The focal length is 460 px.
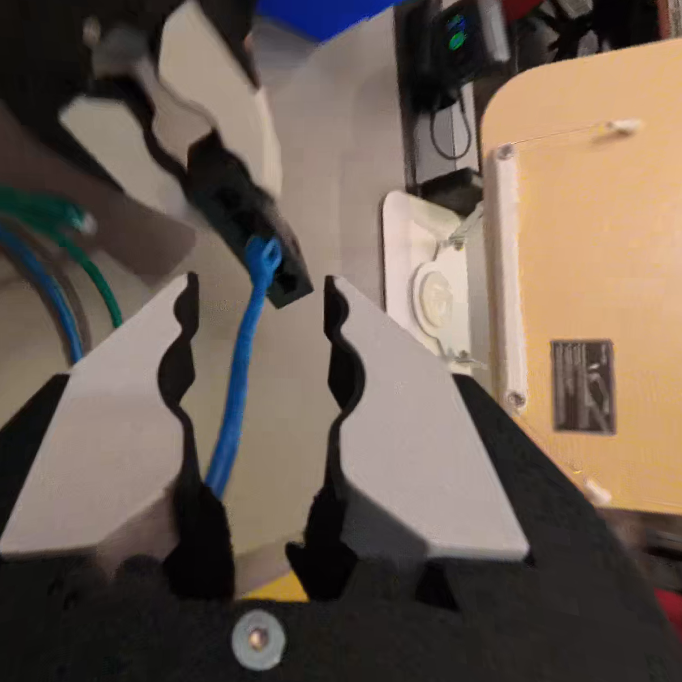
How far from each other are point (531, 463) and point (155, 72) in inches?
7.10

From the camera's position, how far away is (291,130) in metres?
0.388

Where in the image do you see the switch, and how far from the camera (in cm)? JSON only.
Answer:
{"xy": [240, 211], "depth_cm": 20.5}

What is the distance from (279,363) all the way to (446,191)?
289 millimetres

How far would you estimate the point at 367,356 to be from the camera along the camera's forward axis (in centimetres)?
10.0

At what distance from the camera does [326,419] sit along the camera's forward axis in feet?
1.328

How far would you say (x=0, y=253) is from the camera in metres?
0.215

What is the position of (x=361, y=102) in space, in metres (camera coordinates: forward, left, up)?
(0.466, -0.015, 0.246)

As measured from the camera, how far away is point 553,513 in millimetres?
74

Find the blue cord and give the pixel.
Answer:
(240, 370)

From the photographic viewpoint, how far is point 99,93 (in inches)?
6.55

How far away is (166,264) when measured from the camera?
29.0 centimetres

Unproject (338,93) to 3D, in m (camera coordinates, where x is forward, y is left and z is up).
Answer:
(0.439, 0.008, 0.242)

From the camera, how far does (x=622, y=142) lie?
0.382m
